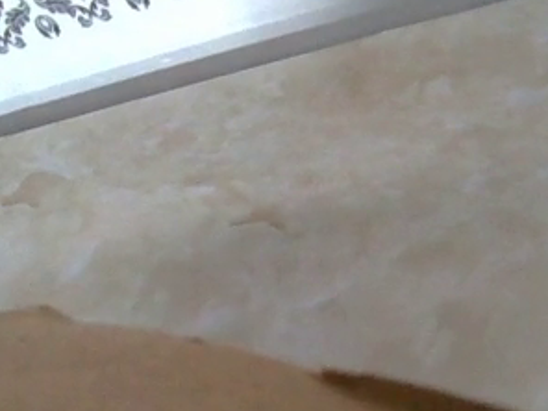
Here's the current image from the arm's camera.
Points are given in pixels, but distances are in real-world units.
need distance pixel (139,150) to pixel (182,80)
Answer: The direct distance between pixel (139,150) and pixel (182,80) works out to 0.06 m.
Which is farther from the spot the photo was taken from, pixel (521,350) or pixel (373,12)?
Answer: Between pixel (521,350) and pixel (373,12), the one lying at greater depth is pixel (373,12).
Could you estimate how far pixel (343,256) is from the camera?
Answer: Measured from the camera, pixel (343,256) is 0.30 m away.
How far apart, point to point, are pixel (519,226) and pixel (343,256)?
Answer: The distance of pixel (519,226) from pixel (343,256) is about 0.07 m.
I'd like to know the distance between pixel (504,73) and pixel (373,12).
Answer: A straight line from pixel (504,73) to pixel (373,12) would be 0.10 m long.
Which object lies further away from the lens, pixel (139,150) or pixel (519,226)?
Answer: Between pixel (139,150) and pixel (519,226), the greater distance from the camera belongs to pixel (139,150).
I'd like the distance from the camera to pixel (504,73).
Answer: By my estimate, pixel (504,73) is 0.34 m from the camera.
Checking: how far is pixel (182,80) from my camera right now?
Answer: Pixel (182,80) has a depth from the camera of 0.44 m.
